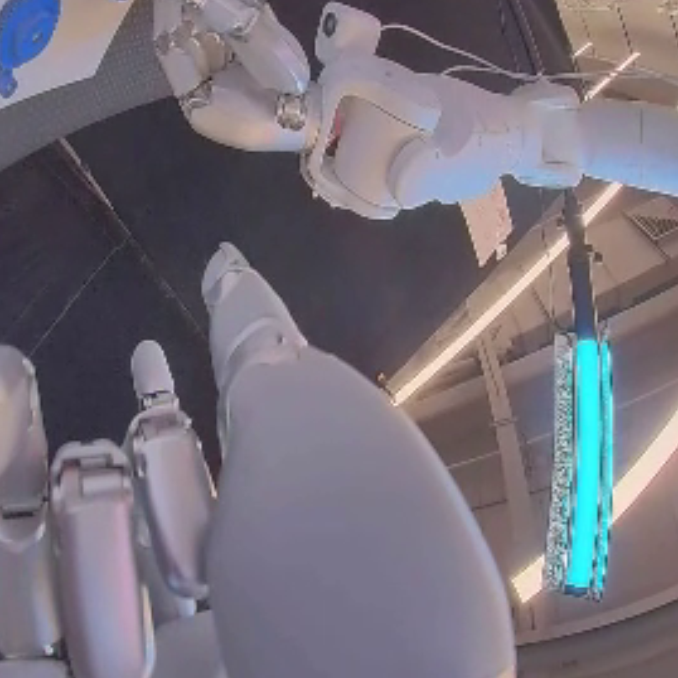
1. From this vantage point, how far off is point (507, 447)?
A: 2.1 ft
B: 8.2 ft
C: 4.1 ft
B
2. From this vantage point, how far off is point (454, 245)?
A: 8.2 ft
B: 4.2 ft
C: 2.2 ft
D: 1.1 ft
B
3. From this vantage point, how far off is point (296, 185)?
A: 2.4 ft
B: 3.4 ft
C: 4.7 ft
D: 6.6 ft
B
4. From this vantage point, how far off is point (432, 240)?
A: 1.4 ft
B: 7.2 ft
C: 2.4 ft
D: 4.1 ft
D
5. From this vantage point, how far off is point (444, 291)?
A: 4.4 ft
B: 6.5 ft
A
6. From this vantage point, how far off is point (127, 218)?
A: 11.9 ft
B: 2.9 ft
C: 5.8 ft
B
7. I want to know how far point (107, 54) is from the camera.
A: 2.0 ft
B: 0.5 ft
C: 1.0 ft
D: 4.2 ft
C
